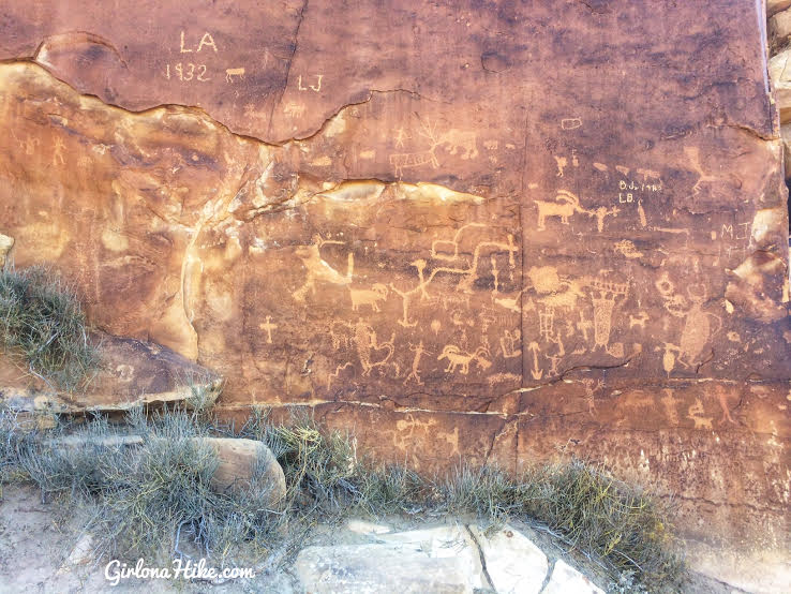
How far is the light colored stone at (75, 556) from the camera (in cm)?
259.0
